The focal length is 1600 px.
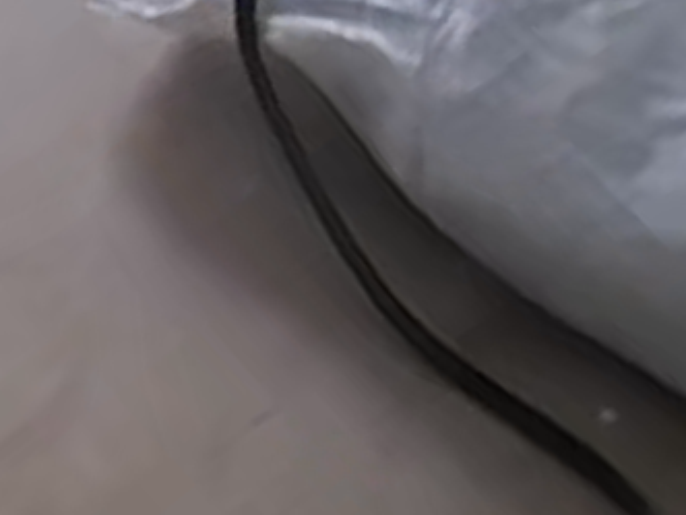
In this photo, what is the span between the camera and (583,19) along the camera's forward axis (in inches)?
27.50

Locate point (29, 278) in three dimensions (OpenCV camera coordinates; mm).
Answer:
(-149, 10, 756)

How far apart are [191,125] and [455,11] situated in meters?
0.148

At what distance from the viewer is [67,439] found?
0.702 m

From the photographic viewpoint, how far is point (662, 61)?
0.680 meters

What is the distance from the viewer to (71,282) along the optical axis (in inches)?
29.55

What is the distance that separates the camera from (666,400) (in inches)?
26.82

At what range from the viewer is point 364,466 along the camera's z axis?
26.96 inches

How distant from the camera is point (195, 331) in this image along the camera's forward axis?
0.730 m

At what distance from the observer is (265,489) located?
26.65 inches

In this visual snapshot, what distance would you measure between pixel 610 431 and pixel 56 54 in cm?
35.7

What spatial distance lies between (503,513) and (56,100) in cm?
32.1

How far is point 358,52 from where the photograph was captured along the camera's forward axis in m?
0.745

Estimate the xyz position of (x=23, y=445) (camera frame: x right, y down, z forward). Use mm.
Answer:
(-142, 84, 703)

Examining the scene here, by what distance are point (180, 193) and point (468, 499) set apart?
21.4 cm

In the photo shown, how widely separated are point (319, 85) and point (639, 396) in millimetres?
211

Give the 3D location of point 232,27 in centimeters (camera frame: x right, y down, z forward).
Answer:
(-5.5, -11.2, 79.0)
